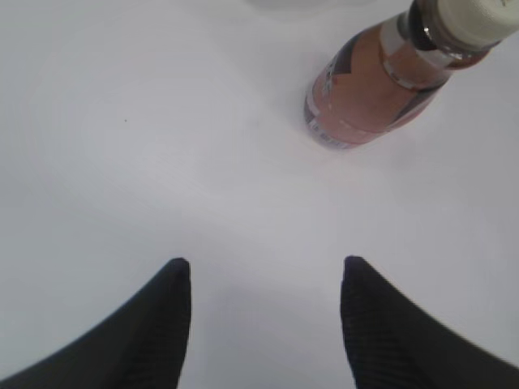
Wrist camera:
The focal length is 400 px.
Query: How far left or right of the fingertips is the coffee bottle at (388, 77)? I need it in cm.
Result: Best guess: 5.6 cm right.
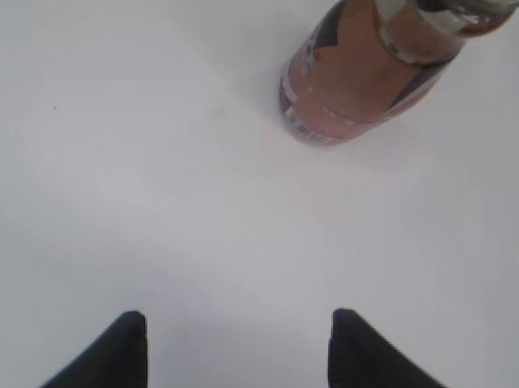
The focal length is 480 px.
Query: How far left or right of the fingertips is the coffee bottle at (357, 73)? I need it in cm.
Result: Best guess: 4.7 cm right.
